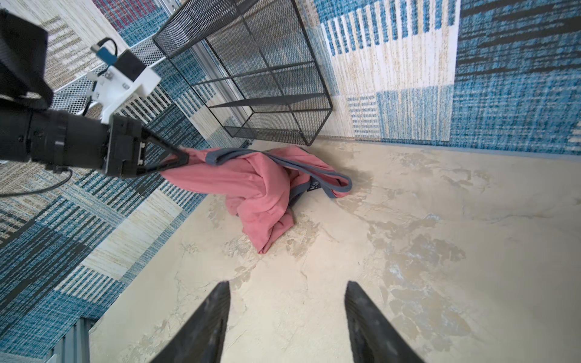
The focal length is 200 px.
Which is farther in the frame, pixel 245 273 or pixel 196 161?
pixel 245 273

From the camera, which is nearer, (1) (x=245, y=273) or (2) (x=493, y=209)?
(2) (x=493, y=209)

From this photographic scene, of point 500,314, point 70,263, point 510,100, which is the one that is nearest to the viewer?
point 500,314

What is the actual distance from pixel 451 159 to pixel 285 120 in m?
0.416

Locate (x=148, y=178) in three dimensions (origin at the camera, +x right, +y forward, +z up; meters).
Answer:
(-0.417, 0.614, 0.001)

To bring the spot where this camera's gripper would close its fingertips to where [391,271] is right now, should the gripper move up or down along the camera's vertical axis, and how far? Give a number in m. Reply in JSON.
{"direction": "down", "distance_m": 0.077}

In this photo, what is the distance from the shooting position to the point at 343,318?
28.9cm

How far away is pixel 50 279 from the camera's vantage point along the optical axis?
50.3cm

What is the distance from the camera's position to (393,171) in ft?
1.335

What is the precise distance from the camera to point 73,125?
217 millimetres

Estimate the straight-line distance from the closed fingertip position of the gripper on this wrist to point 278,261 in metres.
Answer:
0.317

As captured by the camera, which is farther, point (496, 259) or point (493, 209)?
point (493, 209)

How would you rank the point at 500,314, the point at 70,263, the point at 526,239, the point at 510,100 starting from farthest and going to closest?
the point at 70,263 → the point at 510,100 → the point at 526,239 → the point at 500,314

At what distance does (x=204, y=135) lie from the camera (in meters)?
0.713

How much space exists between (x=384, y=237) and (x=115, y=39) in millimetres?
743

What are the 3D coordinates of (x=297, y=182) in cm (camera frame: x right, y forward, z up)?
(2.2, 44.8, -0.7)

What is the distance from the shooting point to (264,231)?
399 millimetres

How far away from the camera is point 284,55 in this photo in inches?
19.19

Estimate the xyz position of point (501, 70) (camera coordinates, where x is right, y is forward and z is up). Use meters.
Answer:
(0.309, 0.294, 0.146)

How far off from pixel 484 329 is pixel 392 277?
99 millimetres

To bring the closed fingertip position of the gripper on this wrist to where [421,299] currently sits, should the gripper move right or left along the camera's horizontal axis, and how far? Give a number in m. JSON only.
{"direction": "right", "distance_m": 0.176}

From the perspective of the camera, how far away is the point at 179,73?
624 millimetres

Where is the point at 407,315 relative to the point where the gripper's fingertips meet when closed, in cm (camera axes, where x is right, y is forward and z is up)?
(15.5, 16.6, -11.4)

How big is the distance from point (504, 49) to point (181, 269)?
70.6 centimetres

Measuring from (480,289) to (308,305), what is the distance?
22.2 centimetres

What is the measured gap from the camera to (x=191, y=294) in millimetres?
438

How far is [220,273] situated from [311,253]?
0.209 metres
